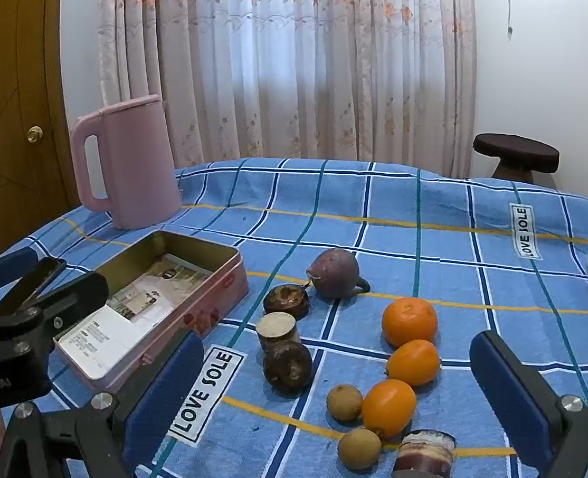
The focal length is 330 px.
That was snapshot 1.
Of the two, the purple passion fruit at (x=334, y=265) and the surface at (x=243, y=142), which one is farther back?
surface at (x=243, y=142)

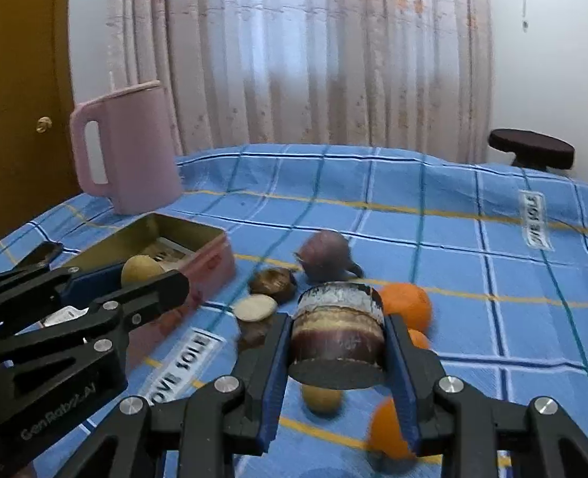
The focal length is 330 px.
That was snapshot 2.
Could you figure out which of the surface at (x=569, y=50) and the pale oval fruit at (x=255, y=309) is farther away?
surface at (x=569, y=50)

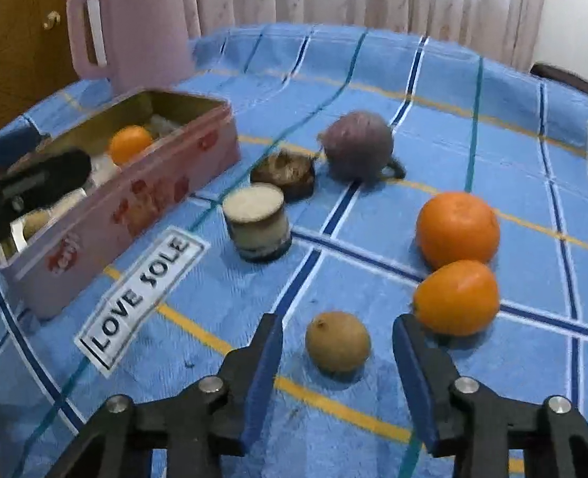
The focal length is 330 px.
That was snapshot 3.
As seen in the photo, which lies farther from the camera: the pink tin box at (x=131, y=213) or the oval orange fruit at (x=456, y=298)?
pink tin box

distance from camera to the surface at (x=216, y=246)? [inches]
7.3

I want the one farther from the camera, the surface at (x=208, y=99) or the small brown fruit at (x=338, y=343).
surface at (x=208, y=99)

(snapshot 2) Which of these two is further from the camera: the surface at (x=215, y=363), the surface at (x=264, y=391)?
surface at (x=215, y=363)

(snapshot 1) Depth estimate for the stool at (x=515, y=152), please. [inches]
62.5

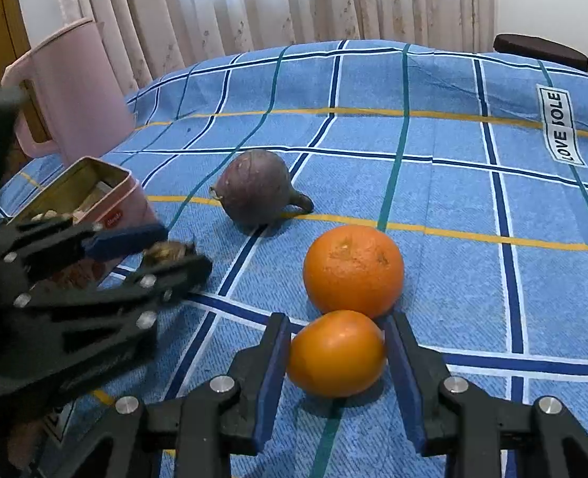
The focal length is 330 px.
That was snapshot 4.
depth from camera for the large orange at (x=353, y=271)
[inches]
5.3

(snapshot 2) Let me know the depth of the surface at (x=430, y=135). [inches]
73.1

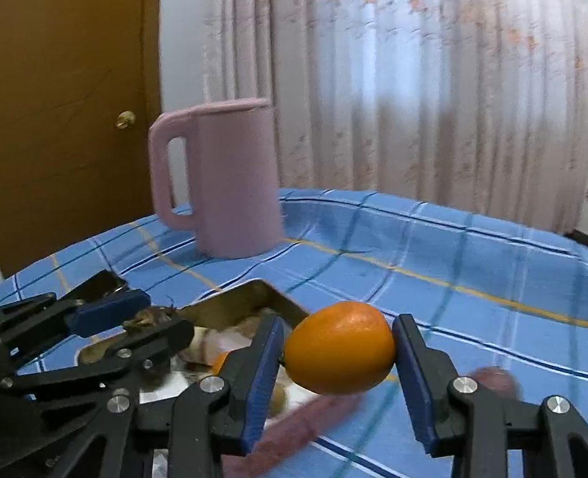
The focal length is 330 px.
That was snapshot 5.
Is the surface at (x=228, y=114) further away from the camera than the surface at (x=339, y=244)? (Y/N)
N

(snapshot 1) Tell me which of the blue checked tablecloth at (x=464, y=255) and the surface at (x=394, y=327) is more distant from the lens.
blue checked tablecloth at (x=464, y=255)

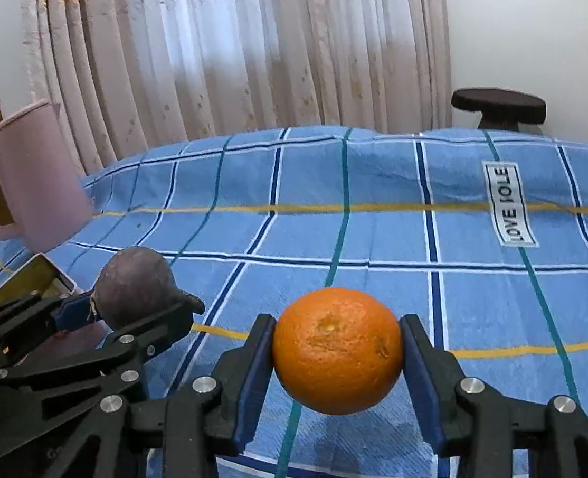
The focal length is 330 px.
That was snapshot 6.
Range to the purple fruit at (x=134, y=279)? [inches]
5.7

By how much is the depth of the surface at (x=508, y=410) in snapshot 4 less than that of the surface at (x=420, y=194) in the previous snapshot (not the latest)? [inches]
48.6

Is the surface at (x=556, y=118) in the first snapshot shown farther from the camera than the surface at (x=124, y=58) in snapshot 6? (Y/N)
Y

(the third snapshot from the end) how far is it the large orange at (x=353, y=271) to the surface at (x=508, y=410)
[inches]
3.3

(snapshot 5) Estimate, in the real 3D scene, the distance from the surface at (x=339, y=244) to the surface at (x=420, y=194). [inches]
38.8

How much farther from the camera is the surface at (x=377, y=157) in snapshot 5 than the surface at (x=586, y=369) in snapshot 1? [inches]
40.4

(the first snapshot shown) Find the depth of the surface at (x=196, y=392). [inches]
9.0

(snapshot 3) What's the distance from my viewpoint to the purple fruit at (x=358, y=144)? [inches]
7.7

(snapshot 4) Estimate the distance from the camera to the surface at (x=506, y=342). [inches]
4.6

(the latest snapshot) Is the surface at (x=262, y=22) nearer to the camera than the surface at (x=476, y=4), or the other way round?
surface at (x=262, y=22)

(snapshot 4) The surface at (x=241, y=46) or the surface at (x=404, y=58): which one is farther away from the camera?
surface at (x=241, y=46)

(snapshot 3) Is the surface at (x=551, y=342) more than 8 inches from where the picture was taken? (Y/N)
N

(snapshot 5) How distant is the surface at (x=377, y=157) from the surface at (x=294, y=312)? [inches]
41.1

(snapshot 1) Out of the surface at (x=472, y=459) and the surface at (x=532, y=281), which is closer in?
surface at (x=472, y=459)

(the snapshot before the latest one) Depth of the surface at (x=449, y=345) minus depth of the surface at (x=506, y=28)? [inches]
-31.0

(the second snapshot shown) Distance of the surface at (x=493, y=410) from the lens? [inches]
2.4

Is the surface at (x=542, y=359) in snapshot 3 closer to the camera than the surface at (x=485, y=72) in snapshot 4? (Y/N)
Y

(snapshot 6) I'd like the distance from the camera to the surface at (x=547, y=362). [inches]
5.1

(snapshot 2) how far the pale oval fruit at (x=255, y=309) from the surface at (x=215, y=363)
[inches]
2.1

